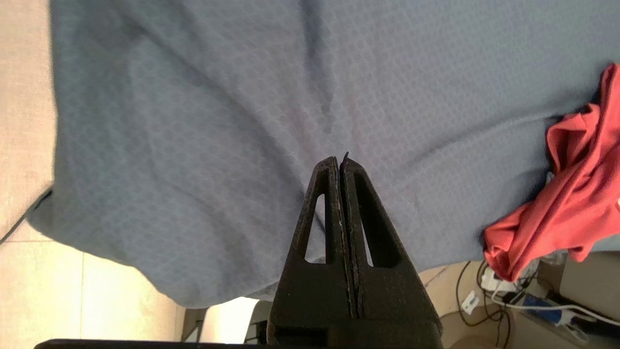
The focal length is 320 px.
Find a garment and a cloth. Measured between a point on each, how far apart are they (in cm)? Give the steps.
Garment: at (571, 216), depth ~ 34.3 cm
Cloth: at (218, 91), depth ~ 18.5 cm
Gap in the image plane ~ 35.3 cm
Depth gap = 34.3 - 18.5 = 15.8 cm
Straight-line distance = sqrt(gap in the image plane**2 + depth gap**2) = sqrt(35.3**2 + 15.8**2) = 38.7 cm
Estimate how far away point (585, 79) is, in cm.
34.2
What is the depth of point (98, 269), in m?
0.68
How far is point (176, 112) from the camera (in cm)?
18.4
